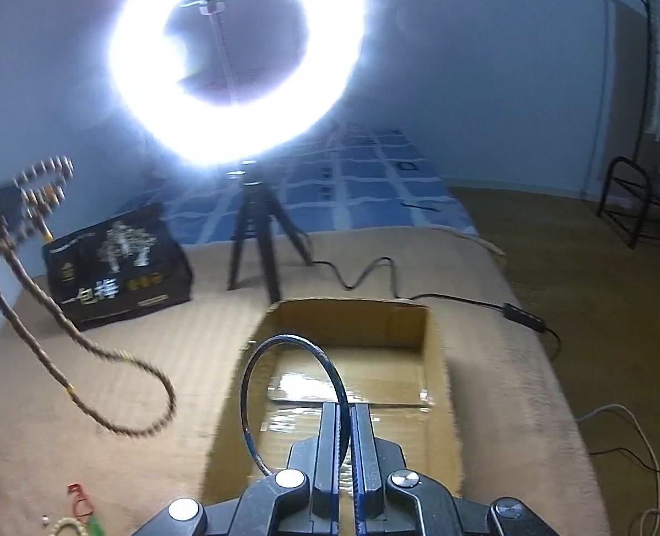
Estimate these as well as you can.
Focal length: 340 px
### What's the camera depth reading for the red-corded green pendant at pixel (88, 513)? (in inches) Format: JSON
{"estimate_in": 8.1}

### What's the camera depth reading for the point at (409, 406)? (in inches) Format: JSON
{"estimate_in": 11.7}

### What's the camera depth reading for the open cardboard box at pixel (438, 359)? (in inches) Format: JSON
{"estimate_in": 11.2}

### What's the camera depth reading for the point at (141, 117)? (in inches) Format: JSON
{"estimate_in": 13.2}

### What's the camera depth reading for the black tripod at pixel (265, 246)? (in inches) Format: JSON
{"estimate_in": 16.2}

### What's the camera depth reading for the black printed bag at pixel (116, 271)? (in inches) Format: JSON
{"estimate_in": 17.2}

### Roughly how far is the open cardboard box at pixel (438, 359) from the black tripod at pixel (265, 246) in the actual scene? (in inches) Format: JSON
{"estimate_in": 9.6}

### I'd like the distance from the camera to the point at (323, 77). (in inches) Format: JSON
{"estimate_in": 11.8}

